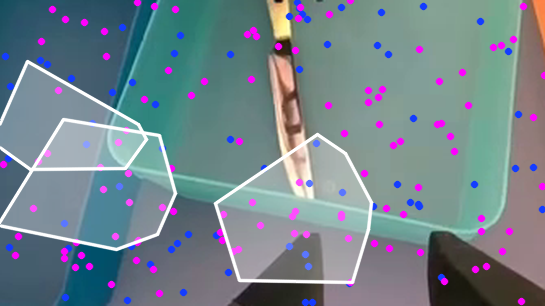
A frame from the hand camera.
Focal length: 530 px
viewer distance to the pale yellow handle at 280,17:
13.1 in
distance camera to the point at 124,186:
11.7 in
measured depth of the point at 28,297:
12.0 in
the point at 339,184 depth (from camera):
12.0 in
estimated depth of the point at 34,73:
14.1 in
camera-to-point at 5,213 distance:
12.8 in
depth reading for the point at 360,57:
13.1 in
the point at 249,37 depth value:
13.7 in
